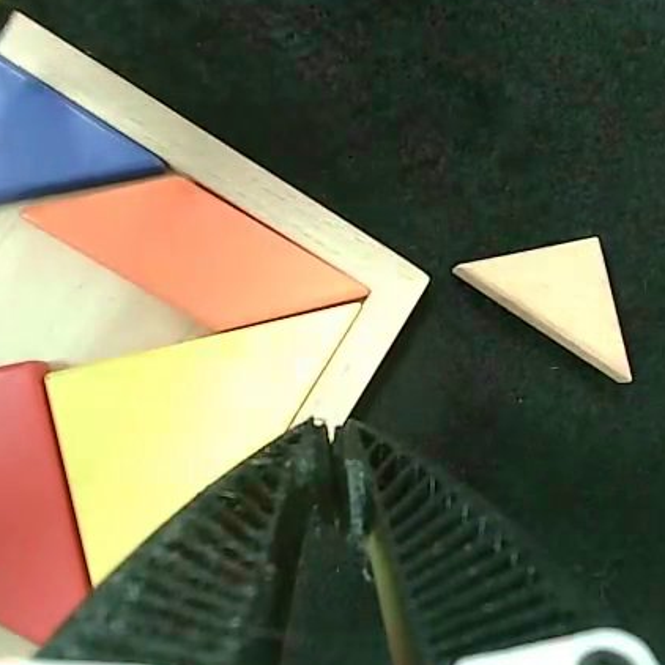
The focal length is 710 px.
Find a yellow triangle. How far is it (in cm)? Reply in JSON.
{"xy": [193, 421], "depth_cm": 15.6}
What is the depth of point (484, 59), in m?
0.17
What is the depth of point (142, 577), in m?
0.09
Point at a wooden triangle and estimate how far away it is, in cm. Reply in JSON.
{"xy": [555, 303], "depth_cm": 16.8}
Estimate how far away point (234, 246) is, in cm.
16.0
